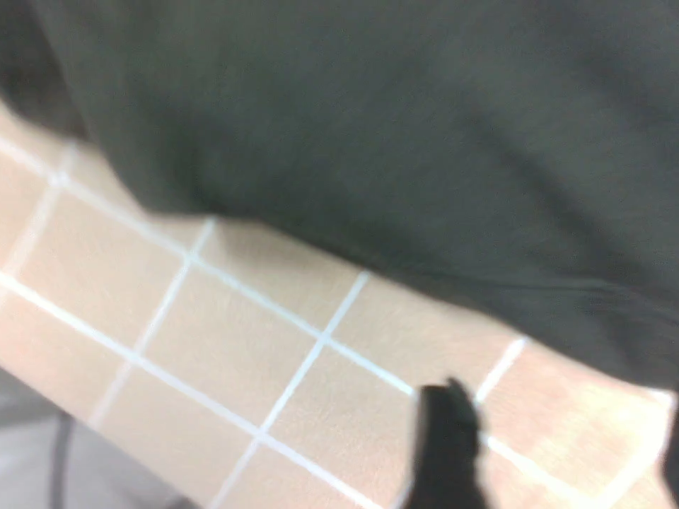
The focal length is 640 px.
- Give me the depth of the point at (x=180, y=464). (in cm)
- 21.0 cm
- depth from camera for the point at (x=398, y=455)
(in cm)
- 19.6 cm
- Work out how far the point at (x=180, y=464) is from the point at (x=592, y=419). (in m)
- 0.129 m
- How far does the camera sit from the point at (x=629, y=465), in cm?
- 18.5 cm
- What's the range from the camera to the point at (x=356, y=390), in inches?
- 7.7 in
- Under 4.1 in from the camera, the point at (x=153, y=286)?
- No
